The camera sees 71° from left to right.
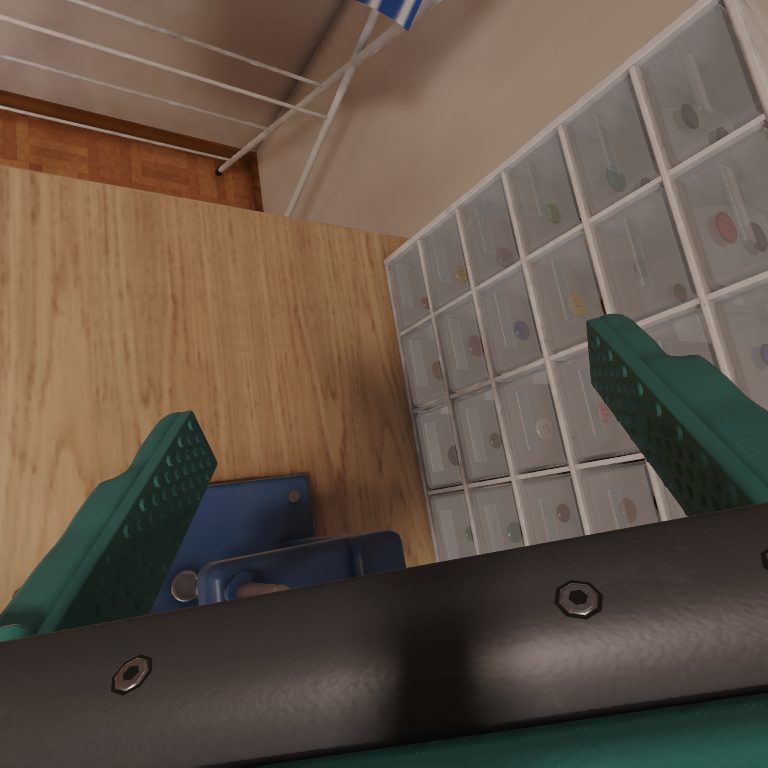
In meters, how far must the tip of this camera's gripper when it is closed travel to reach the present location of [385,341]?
0.506

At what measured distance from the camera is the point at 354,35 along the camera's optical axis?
1090 millimetres

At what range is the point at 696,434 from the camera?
93mm

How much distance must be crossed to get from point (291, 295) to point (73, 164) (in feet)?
3.379

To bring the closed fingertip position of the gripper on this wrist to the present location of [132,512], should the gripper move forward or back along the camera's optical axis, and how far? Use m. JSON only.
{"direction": "back", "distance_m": 0.035}

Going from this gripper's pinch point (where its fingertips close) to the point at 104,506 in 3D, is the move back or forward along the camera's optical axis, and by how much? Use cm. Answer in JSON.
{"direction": "back", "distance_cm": 3.5}

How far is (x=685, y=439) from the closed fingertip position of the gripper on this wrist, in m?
0.078

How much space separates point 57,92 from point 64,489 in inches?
47.00

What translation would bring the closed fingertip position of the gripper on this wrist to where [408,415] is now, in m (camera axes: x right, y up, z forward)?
(0.028, -0.034, 0.492)

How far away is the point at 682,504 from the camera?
102 millimetres

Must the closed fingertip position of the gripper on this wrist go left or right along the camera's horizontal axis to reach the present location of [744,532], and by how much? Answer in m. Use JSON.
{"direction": "right", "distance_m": 0.037}

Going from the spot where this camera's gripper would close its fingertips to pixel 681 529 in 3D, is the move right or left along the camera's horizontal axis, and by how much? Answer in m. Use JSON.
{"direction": "right", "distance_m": 0.032}

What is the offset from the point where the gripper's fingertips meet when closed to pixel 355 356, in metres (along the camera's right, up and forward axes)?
(-0.034, 0.035, 0.472)

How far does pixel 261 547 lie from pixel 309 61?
1.184m

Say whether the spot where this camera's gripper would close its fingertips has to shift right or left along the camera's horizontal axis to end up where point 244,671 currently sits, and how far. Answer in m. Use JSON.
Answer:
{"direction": "left", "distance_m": 0.016}

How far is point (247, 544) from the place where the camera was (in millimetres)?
480

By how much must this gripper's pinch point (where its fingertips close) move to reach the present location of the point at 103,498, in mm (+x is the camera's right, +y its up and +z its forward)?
(-65, -22, -31)

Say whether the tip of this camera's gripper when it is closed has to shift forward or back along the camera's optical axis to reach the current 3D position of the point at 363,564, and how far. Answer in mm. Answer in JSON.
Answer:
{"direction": "forward", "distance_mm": 220}

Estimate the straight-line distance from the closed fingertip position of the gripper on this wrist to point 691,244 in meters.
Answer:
0.329

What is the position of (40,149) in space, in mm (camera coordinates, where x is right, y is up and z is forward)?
(-800, 546, 1254)
